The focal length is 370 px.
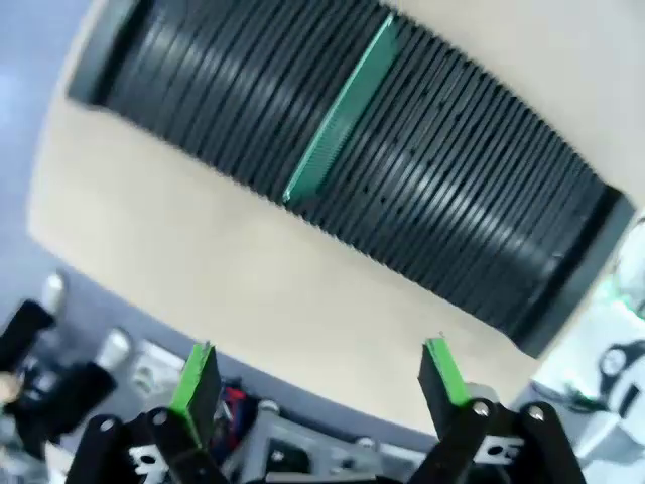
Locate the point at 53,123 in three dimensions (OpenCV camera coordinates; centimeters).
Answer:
(-26.1, -12.1, 27.3)

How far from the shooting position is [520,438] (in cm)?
8.7

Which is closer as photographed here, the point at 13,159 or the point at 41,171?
the point at 41,171

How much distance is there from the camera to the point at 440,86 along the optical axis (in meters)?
0.250

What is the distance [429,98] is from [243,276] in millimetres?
213

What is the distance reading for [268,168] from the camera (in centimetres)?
27.3

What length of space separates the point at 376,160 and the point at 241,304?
17.3cm

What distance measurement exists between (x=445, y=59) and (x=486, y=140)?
7.1cm

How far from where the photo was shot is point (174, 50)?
0.240 meters

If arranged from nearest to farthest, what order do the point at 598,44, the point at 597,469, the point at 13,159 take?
the point at 598,44, the point at 13,159, the point at 597,469

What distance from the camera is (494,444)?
0.088 meters

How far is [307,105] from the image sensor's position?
0.837 ft

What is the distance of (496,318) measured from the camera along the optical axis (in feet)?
1.013

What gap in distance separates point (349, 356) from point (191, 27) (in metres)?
0.320

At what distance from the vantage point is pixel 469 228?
282 mm

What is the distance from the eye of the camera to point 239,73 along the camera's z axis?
9.85 inches

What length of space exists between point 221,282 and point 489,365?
288 millimetres

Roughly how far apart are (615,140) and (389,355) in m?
0.320

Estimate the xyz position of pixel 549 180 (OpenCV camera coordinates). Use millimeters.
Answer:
(194, -57, 266)

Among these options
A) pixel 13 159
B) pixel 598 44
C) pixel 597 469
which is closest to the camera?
pixel 598 44

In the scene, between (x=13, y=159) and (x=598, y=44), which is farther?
(x=13, y=159)

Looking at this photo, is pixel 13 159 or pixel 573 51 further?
pixel 13 159

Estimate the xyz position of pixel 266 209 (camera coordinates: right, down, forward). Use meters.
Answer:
(-0.044, -0.031, 0.289)
